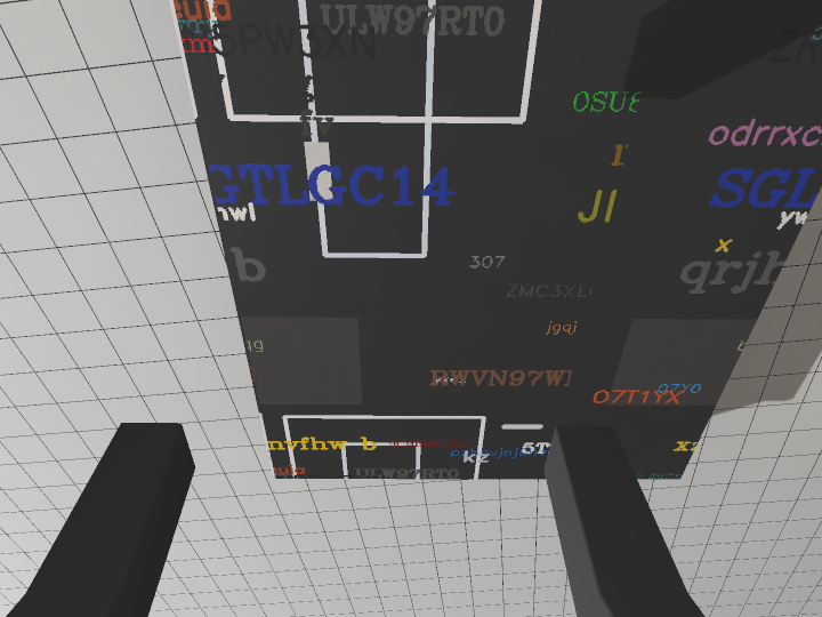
From the hand's current position, the book is to the right.
Relative to the gripper, pixel <536, 283> is on the right.
Measured from the fingertips, pixel <795, 39> is 10 centimetres away.
